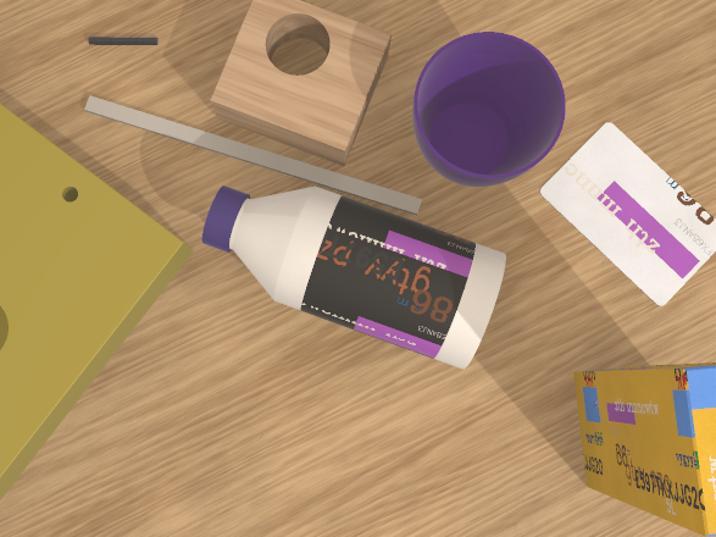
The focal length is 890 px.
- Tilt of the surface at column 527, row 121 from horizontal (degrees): 75
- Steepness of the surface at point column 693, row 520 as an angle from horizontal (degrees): 90
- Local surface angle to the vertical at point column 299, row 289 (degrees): 41
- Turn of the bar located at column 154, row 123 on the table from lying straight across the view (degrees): 18
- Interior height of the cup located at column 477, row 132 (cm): 6
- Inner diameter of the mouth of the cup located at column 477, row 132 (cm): 7
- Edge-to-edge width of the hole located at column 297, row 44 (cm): 3
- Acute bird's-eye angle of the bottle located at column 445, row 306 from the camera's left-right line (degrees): 20
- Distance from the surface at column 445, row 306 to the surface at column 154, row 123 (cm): 18
